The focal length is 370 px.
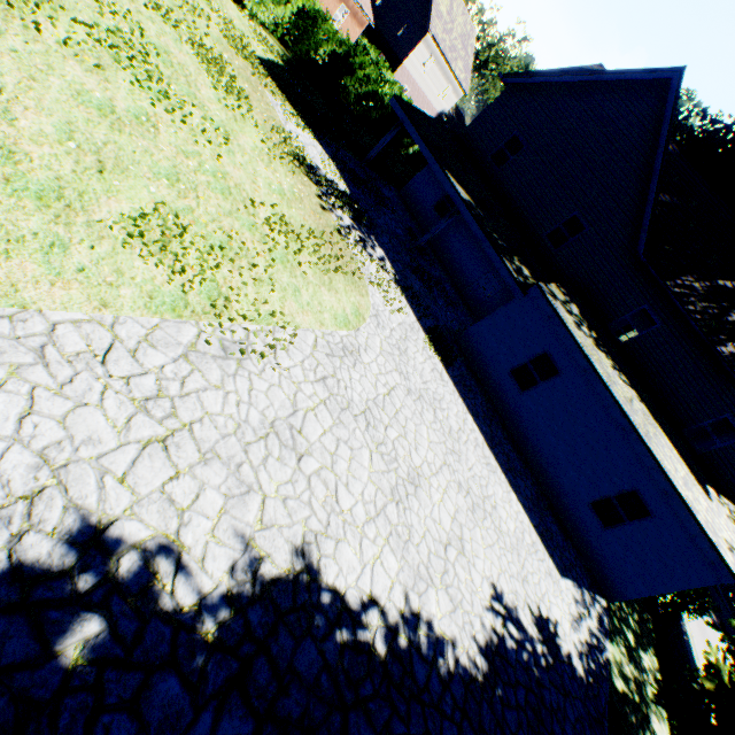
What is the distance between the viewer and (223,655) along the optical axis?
3.50 metres

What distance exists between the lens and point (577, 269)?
16.4 metres

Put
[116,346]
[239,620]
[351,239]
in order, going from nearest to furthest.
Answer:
[239,620], [116,346], [351,239]

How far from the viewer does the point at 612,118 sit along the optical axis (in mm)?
15453

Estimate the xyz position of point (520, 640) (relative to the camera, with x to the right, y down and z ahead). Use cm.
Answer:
(301, 535, 721)

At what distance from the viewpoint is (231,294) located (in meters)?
6.17

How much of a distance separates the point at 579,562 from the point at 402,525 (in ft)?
29.3

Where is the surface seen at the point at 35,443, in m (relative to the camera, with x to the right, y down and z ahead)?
(-2.96, 0.68, 3.27)

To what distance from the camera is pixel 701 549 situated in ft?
34.9

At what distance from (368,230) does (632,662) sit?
15825 mm

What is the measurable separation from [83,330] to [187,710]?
3.83 meters

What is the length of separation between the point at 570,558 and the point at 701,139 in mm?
28875

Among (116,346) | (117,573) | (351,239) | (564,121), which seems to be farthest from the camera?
(564,121)

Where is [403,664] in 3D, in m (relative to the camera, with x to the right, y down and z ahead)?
(0.49, 3.99, 4.93)

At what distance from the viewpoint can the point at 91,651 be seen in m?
2.88

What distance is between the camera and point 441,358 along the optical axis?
472 inches

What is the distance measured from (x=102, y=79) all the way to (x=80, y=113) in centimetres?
144

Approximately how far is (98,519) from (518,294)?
13.1 m

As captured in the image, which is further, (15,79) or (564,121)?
(564,121)

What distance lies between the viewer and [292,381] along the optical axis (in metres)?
6.17

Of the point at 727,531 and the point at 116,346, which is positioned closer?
the point at 116,346

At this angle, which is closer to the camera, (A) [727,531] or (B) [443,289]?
(A) [727,531]

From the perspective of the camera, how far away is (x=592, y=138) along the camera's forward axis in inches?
625
